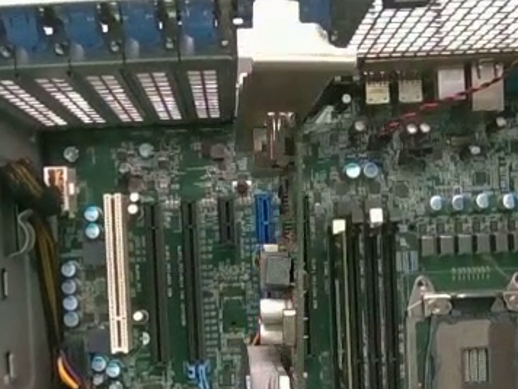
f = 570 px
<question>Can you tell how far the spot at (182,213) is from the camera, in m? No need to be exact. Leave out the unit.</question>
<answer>0.31</answer>
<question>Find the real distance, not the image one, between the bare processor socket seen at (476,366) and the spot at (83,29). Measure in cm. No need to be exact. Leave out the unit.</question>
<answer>27</answer>
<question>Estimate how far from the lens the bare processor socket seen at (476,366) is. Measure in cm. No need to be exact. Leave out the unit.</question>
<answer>32</answer>
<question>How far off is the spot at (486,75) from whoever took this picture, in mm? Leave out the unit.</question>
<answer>305</answer>
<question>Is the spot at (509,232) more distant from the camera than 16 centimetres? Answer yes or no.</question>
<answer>yes</answer>
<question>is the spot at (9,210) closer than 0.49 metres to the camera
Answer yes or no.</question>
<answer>yes</answer>
